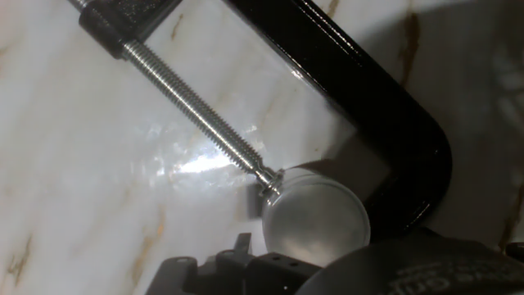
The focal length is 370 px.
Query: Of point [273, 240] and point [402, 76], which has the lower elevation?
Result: point [402, 76]
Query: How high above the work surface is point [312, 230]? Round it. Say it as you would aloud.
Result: seven centimetres
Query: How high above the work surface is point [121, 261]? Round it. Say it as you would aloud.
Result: zero centimetres
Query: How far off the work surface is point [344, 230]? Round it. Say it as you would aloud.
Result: seven centimetres
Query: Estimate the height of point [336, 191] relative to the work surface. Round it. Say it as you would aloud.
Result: eight centimetres
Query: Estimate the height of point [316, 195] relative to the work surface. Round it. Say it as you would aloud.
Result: seven centimetres
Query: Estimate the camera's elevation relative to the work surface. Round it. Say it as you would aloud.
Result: thirty centimetres
